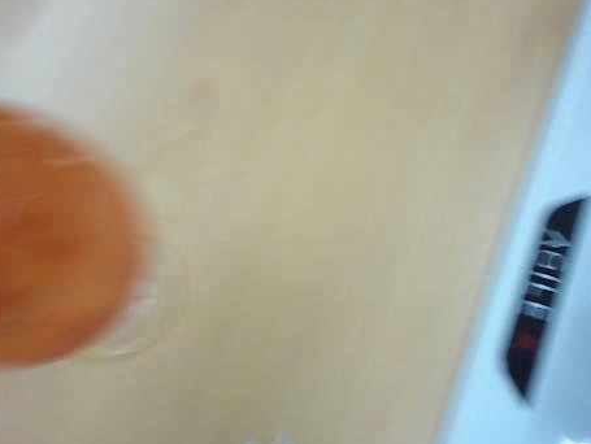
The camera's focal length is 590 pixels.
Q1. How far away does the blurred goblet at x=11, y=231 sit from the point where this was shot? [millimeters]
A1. Somewhere near 154 mm.

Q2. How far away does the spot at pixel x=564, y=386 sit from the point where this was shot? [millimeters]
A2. Somewhere near 368 mm.

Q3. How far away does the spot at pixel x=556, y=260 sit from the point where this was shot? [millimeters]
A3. Somewhere near 384 mm.

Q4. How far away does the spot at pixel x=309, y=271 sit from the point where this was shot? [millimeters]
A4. Somewhere near 367 mm.

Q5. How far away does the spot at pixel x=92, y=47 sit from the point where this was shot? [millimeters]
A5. Somewhere near 385 mm.

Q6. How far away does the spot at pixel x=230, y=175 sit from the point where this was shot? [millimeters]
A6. Somewhere near 375 mm.

